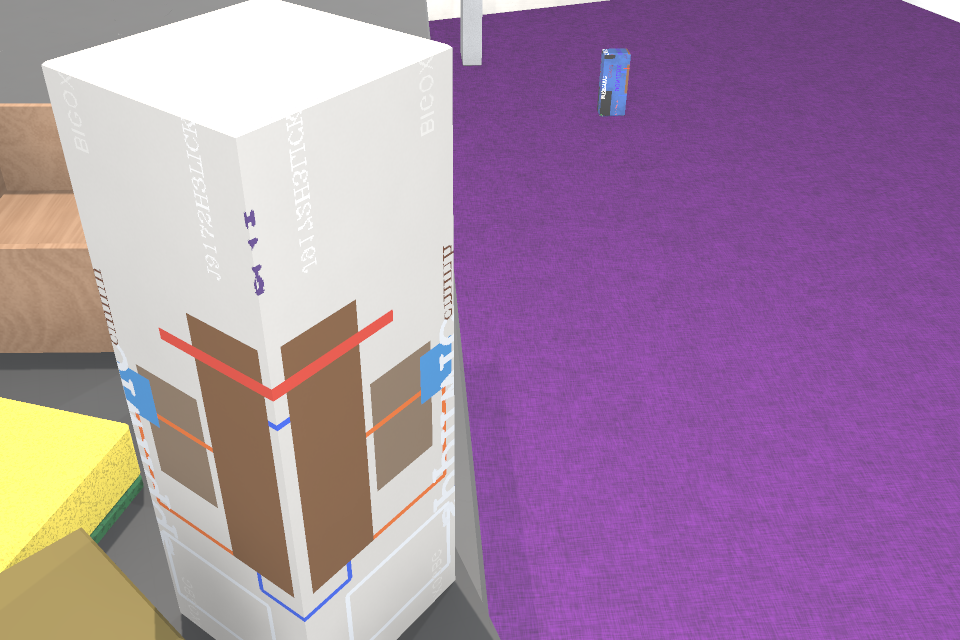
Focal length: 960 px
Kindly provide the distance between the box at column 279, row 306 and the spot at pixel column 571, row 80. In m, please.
3.22
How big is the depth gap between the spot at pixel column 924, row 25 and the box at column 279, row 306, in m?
3.64
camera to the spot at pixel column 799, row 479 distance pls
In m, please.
1.70
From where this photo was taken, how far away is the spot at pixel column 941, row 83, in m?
3.32
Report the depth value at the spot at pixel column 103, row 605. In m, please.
0.26
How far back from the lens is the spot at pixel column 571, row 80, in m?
3.31
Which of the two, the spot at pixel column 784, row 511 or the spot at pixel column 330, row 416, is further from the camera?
spot at pixel column 784, row 511
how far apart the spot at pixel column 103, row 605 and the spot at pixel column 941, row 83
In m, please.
3.61
